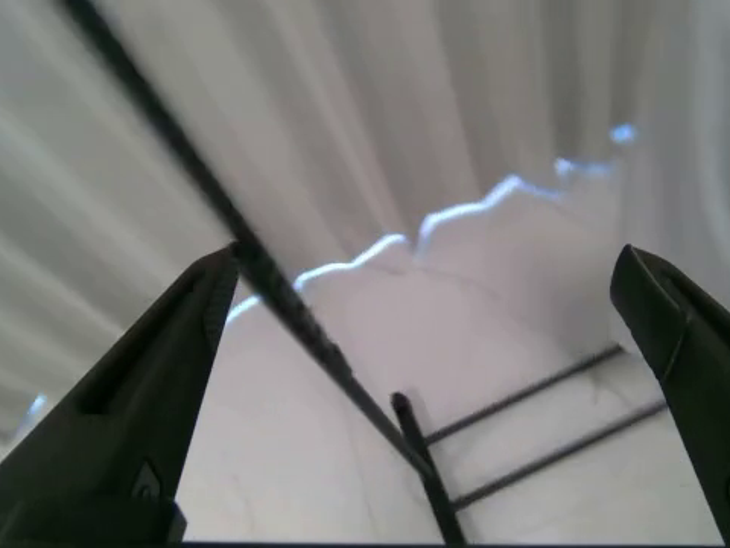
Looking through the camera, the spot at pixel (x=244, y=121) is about 108.1 cm away.
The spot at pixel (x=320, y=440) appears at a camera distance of 113.9 cm.
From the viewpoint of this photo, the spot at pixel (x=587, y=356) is 104.7 cm away.
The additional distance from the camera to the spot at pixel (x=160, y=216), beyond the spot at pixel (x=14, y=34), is 31.0 cm.
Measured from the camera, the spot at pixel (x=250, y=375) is 132.8 cm away.
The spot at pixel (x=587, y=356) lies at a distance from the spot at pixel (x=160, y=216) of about 101.0 cm.
